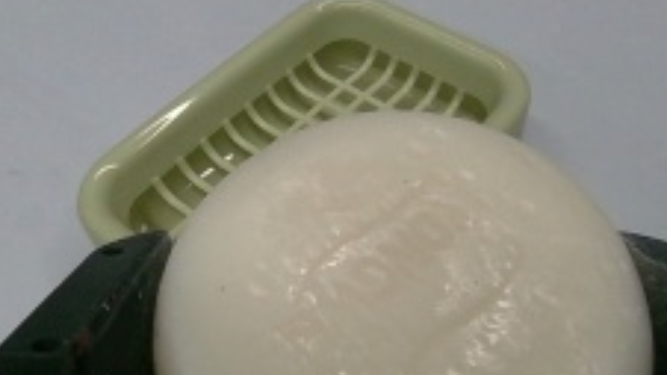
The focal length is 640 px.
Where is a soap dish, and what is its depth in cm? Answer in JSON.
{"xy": [352, 57], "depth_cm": 22.1}
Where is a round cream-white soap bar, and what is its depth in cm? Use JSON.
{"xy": [402, 352], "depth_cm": 7.3}
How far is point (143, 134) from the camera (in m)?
0.184
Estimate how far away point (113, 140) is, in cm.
22.9
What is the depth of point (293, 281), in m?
0.077
